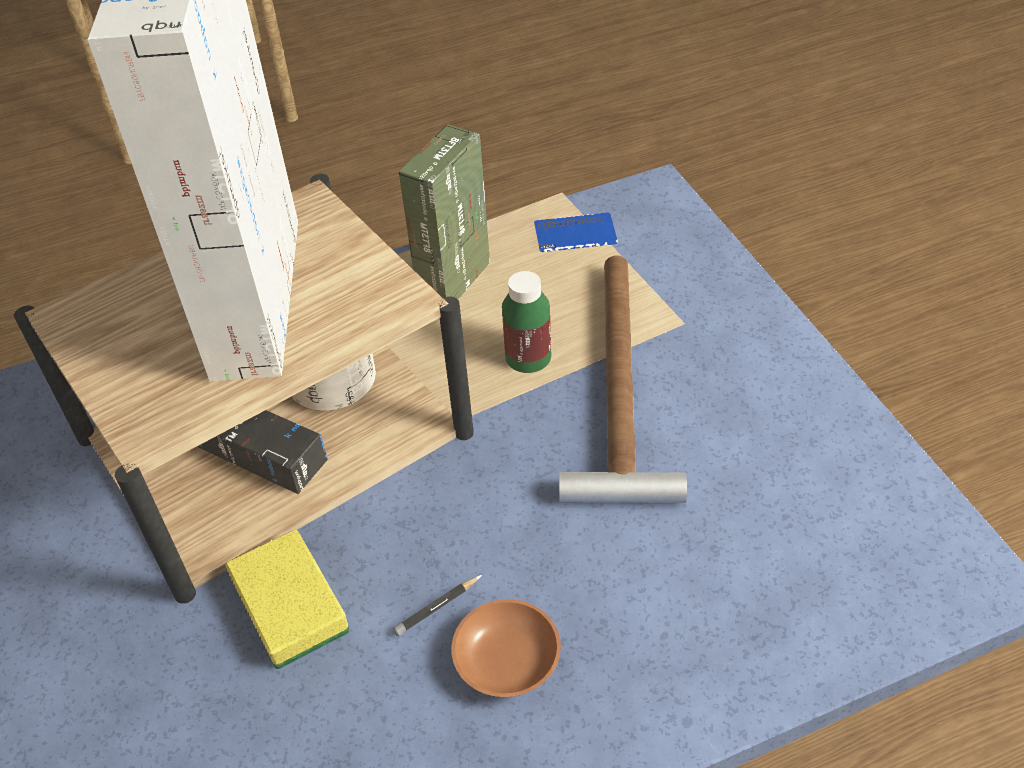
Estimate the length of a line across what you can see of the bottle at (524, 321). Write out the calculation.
Real size ~ 4.3 cm
Opposite edges: (503, 323), (549, 320)
Size in the image = sqrt((549 - 503)**2 + (323 - 320)**2) = 46 px
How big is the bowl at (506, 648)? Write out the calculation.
Real size ~ 8.5 cm
Opposite edges: (452, 648), (560, 648)
Size in the image = 560 - 452 = 108 px
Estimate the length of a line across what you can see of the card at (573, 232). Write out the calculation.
Real size ~ 8.4 cm
Opposite edges: (537, 236), (613, 228)
Size in the image = sqrt((613 - 537)**2 + (236 - 228)**2) = 76 px
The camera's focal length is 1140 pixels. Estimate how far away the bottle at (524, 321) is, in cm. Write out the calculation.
Distance from the camera = focal length * real size / size in the image = 1140 * 4.3 / 46 = 106.6 cm
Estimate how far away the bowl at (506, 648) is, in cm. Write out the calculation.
Distance from the camera = focal length * real size / size in the image = 1140 * 8.5 / 108 = 89.7 cm
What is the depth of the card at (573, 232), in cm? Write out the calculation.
Distance from the camera = focal length * real size / size in the image = 1140 * 8.4 / 76 = 126.0 cm
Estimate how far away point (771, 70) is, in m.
2.72
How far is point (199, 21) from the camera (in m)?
0.72
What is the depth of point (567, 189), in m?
2.44
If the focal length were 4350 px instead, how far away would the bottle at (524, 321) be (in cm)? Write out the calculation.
Distance from the camera = focal length * real size / size in the image = 4350 * 4.3 / 46 = 406.6 cm
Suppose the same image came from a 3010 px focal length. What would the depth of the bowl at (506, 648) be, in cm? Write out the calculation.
Distance from the camera = focal length * real size / size in the image = 3010 * 8.5 / 108 = 236.9 cm
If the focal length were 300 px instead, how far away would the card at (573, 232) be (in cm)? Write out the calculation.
Distance from the camera = focal length * real size / size in the image = 300 * 8.4 / 76 = 33.2 cm
